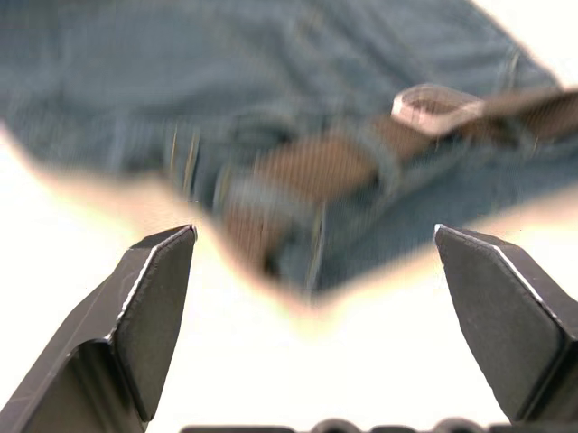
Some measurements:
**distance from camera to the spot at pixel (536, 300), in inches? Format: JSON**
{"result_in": 2.5}

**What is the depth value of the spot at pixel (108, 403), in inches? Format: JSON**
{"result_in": 2.4}

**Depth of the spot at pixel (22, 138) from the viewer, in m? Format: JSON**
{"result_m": 0.166}

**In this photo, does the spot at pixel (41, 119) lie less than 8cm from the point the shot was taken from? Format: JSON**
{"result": false}

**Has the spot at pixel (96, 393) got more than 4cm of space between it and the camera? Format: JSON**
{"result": true}

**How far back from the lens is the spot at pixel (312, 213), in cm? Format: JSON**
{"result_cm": 15.5}

